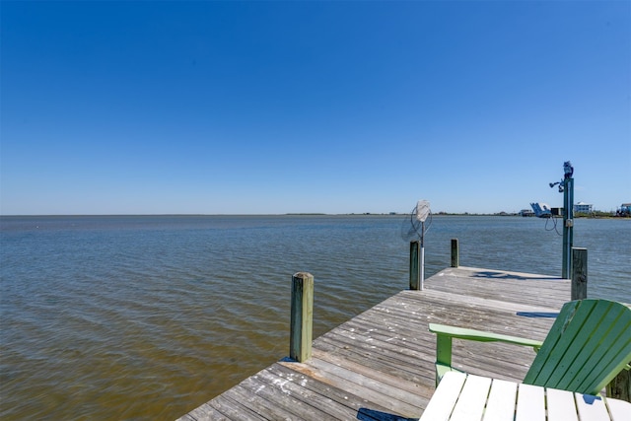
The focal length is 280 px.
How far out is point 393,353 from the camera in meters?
3.58

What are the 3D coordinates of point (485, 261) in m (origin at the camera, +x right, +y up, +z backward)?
(7.80, -2.35, -12.85)

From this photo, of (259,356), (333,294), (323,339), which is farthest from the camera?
(333,294)

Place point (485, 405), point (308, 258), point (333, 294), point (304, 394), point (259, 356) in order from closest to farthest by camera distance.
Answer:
point (485, 405) < point (304, 394) < point (259, 356) < point (333, 294) < point (308, 258)

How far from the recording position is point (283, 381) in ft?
9.71

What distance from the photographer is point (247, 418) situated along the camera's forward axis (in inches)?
96.5

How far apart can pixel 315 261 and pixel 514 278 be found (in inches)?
308

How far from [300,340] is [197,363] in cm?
258

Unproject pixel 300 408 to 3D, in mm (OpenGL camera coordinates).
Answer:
(-139, -1798, -2543)

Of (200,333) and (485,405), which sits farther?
(200,333)

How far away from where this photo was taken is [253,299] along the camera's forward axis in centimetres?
788

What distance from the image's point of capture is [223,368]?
4625 millimetres

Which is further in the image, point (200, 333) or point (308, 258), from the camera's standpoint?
point (308, 258)

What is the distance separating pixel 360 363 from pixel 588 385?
2.04m

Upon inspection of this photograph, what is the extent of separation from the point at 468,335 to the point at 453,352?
5.46ft

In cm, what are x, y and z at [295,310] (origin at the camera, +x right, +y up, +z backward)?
(-24, -116, -328)

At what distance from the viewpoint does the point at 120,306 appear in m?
7.55

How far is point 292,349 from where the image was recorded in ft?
11.1

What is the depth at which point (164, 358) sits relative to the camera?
494 cm

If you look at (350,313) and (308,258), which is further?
(308,258)

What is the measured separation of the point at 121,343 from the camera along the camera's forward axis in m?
5.50

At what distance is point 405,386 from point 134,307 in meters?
7.38

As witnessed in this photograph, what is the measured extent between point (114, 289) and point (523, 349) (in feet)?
35.5
